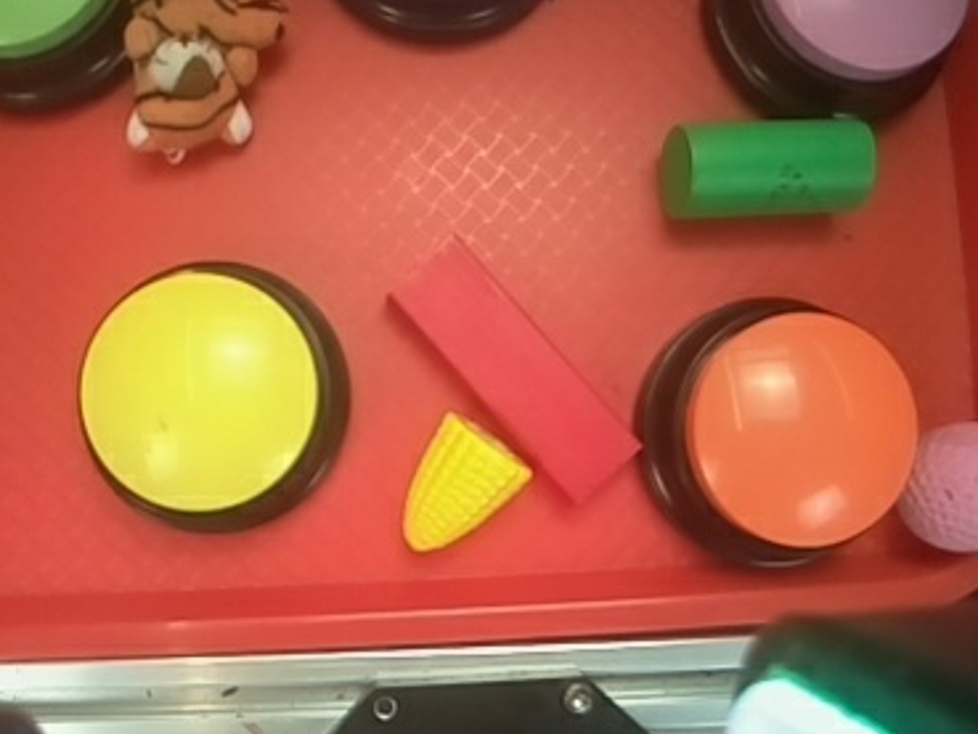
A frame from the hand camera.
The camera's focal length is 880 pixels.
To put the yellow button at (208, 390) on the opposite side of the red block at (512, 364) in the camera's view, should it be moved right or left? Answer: right
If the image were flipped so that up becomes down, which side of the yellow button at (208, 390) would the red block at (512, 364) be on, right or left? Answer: right
